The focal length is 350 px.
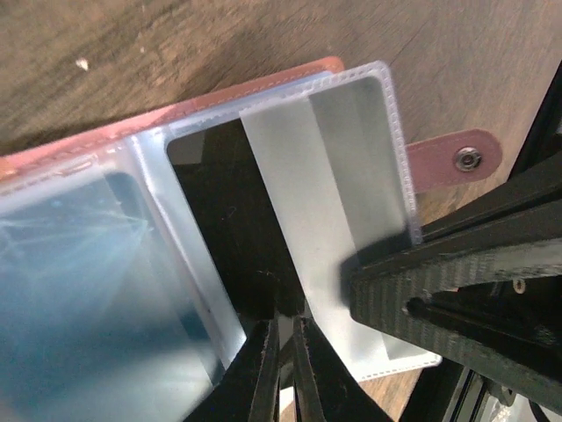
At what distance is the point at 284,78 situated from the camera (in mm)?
109

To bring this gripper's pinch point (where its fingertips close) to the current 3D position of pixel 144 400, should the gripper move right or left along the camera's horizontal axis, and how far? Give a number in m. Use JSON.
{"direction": "left", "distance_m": 0.038}

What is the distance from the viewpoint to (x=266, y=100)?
0.297 feet

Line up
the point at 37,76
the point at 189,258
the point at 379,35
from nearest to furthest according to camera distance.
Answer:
the point at 37,76 → the point at 189,258 → the point at 379,35

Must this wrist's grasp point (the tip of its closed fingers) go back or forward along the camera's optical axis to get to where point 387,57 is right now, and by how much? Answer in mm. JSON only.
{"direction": "forward", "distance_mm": 47}

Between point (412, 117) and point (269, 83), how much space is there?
0.271 feet

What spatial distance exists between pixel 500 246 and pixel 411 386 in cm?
13.3

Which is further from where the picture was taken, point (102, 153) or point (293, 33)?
point (293, 33)

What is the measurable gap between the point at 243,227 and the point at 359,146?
39 millimetres

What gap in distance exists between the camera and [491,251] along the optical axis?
3.06 inches

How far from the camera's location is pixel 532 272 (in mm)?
75

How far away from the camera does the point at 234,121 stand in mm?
91

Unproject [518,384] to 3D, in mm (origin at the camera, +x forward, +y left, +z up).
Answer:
(86, -59, -43)

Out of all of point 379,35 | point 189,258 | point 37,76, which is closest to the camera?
point 37,76

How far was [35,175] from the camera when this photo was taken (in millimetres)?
70

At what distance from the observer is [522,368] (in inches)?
3.36

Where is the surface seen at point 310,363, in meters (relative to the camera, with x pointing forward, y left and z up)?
(0.067, -0.005, -0.029)

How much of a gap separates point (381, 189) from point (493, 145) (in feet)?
0.14

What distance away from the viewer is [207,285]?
0.10m

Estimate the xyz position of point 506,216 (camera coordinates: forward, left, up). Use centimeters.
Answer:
(9.0, -5.9, -0.1)

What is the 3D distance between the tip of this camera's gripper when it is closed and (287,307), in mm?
12

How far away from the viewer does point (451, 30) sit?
175mm

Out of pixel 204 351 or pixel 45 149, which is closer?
pixel 45 149

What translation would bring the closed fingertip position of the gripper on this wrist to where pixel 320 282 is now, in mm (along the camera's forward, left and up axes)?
(9, -10, 14)

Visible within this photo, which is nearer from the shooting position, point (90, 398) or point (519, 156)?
point (90, 398)

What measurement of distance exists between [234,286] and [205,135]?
0.04 metres
